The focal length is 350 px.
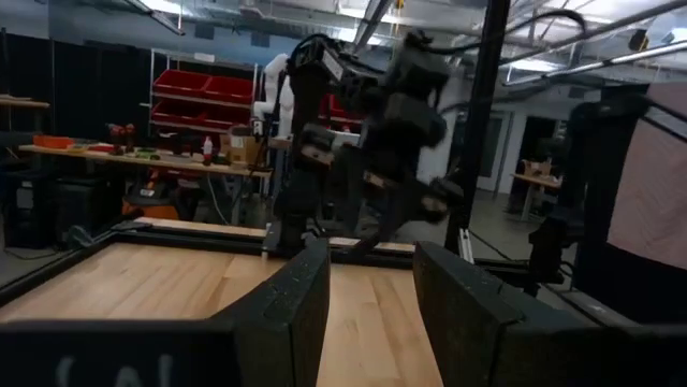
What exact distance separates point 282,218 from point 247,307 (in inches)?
27.49

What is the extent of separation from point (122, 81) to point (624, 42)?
533.1cm

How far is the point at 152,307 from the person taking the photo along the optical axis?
494 millimetres

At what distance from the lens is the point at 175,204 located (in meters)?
2.63

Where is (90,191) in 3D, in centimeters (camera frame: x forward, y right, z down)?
(247.6, -183.7, -3.8)

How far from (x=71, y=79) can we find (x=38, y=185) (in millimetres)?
1762

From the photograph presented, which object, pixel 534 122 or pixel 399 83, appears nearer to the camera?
pixel 399 83

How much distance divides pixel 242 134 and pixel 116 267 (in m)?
2.26

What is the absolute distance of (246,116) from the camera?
3501 mm

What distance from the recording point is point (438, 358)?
0.09 metres

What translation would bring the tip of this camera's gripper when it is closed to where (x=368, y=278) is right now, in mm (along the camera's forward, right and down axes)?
(600, 36, 148)

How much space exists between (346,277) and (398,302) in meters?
0.12

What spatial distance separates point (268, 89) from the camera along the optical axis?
2.45 metres

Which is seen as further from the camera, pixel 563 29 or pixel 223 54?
pixel 223 54

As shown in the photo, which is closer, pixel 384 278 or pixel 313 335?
pixel 313 335

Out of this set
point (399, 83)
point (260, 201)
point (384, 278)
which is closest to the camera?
point (399, 83)

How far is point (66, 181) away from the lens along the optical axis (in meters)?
2.47

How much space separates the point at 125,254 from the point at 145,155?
233.2cm

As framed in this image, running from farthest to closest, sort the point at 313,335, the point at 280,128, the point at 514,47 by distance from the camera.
the point at 514,47
the point at 280,128
the point at 313,335

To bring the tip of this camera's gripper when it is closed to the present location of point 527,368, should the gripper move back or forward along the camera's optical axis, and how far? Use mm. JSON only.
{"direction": "back", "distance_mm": 56}

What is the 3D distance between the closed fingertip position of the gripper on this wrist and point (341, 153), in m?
0.25

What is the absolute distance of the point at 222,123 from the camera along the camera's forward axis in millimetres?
3482

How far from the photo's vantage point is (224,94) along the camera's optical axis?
3.46 m

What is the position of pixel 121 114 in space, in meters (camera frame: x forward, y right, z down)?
(3.613, -2.351, -0.866)

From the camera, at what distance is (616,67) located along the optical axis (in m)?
4.11

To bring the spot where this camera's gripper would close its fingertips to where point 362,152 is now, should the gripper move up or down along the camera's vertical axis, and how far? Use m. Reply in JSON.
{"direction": "up", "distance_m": 0.065}

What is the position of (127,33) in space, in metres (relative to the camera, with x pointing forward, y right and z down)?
(4.384, -2.789, -2.079)
